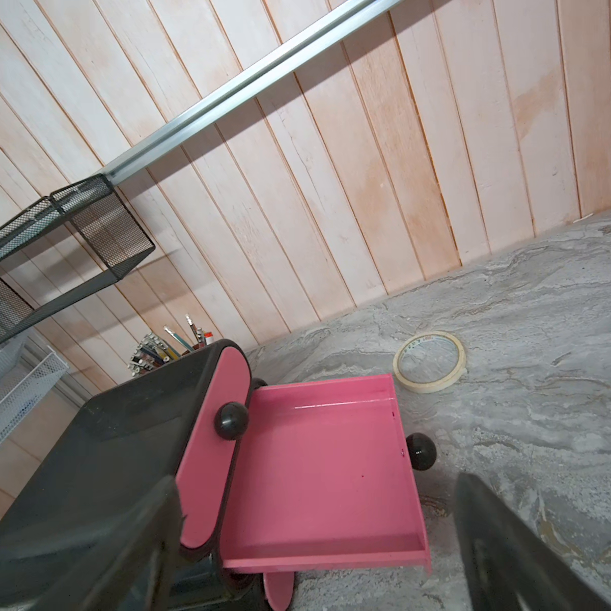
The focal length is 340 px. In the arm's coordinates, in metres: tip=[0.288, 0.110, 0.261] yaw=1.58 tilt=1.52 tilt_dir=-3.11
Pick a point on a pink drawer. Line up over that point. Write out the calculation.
Pink drawer: pixel (324, 475)
Going straight down, the gripper lands: below the picture
Error right in the picture ≈ -0.098 m
Error up in the picture ≈ 0.148 m
Picture right, in the arm's axes = (cos(yaw), sin(yaw)) = (cos(1.58), sin(1.58)) = (-0.009, 1.000)
Picture up, in the arm's axes = (-sin(yaw), cos(yaw)) = (-1.000, -0.009)
Move = error right × picture right + error up × picture up = -0.098 × (-0.009, 1.000) + 0.148 × (-1.000, -0.009) = (-0.147, -0.099) m
Goal = tip + move = (0.288, 0.110) + (-0.147, -0.099) = (0.141, 0.011) m
Distance to move = √((-0.147)² + (-0.099)²) = 0.177 m
Lined up before moving (within 0.02 m)? 0.177 ≥ 0.02, so no
